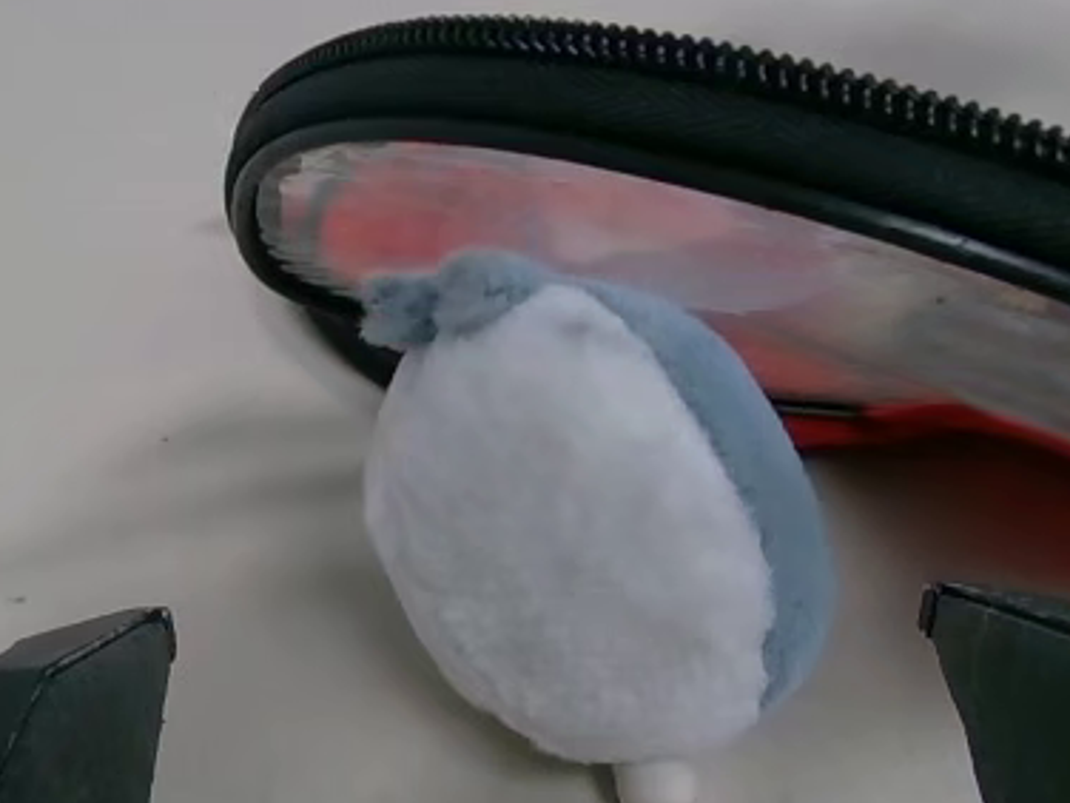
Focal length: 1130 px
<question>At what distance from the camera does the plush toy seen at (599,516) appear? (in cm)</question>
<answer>Maybe 14.0 cm.</answer>
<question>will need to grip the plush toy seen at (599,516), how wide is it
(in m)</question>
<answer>My estimate is 0.078 m.</answer>
